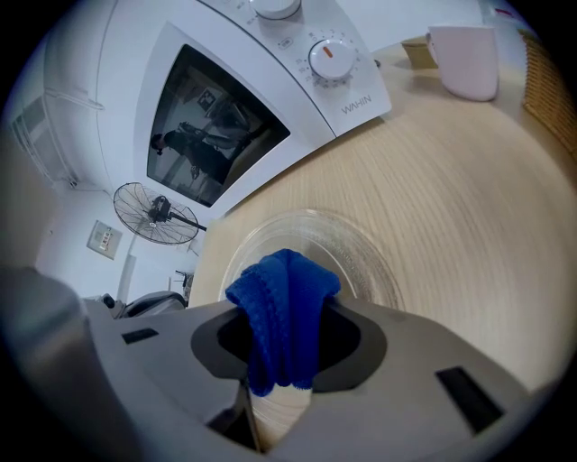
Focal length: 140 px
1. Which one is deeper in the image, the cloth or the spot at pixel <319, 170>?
spot at pixel <319, 170>
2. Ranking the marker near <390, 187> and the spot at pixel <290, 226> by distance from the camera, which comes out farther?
No marker visible
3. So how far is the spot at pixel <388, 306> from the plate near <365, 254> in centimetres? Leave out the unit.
4.2
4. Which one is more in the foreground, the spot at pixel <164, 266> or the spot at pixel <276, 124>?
spot at pixel <276, 124>
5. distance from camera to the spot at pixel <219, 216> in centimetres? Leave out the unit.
34.3
